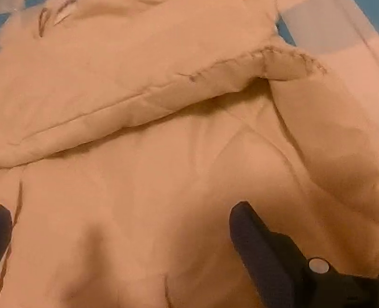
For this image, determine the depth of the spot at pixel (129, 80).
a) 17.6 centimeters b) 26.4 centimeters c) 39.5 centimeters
a
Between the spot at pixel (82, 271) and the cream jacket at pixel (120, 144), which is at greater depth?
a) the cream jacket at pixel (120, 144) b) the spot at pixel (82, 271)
a
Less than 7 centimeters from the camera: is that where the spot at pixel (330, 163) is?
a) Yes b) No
b
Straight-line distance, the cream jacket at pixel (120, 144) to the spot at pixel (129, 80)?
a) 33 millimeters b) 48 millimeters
b
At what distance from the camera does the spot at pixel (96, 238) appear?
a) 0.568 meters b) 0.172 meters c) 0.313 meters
b
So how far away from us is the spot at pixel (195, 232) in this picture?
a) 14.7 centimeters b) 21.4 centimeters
a
